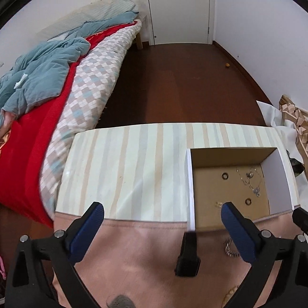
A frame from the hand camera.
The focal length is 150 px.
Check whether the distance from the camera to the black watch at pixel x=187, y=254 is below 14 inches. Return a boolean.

True

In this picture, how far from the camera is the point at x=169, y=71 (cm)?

About 124 centimetres

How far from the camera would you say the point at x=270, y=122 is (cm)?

About 59 centimetres

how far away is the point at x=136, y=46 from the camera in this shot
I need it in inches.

About 65 inches

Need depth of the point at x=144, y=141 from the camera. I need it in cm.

About 32 centimetres

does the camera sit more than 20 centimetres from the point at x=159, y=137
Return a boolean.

True

